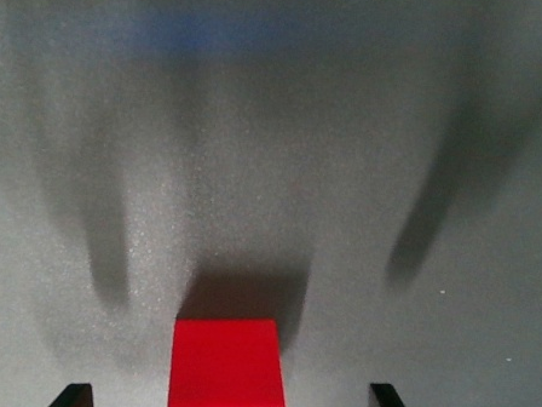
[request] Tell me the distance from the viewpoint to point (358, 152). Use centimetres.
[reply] 13.0
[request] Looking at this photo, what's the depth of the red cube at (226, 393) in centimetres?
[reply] 13.7
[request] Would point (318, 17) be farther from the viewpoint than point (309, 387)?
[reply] No
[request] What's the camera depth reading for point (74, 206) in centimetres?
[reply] 13.2
